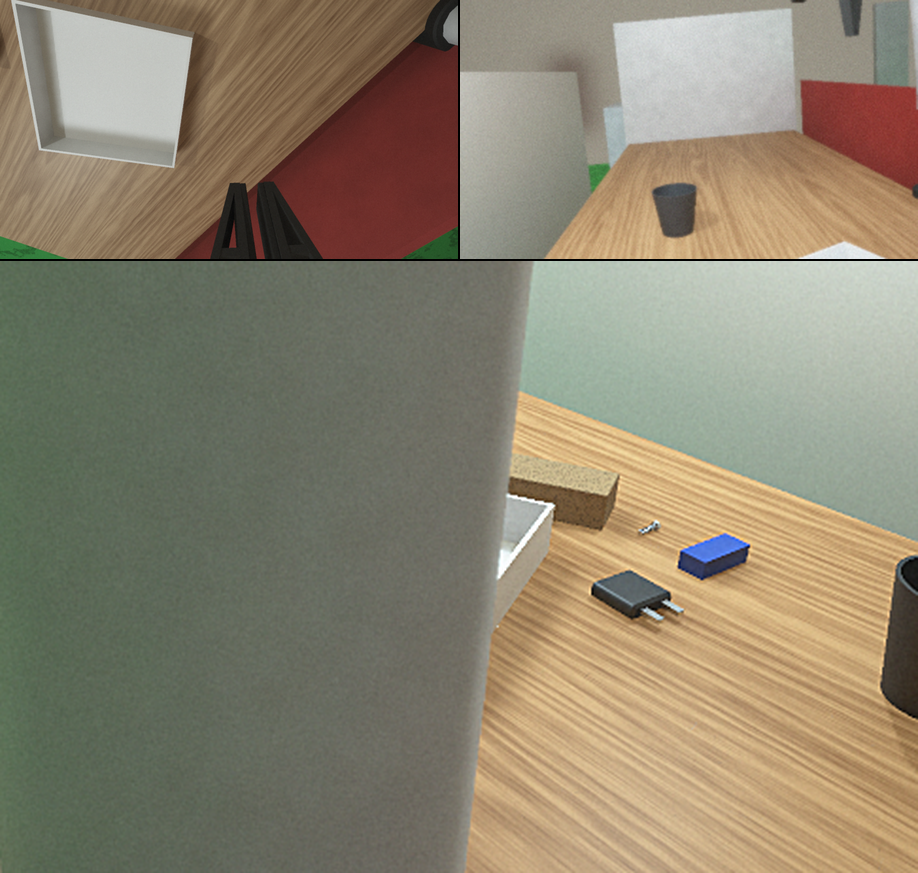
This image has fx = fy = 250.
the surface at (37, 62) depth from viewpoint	375 millimetres.
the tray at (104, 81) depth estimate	409 millimetres.
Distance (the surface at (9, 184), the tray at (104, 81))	315 millimetres.
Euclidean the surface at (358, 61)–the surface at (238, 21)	208 millimetres.
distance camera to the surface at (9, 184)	507 millimetres.
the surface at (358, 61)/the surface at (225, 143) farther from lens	The surface at (225, 143).
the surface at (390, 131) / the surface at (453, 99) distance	87 millimetres.
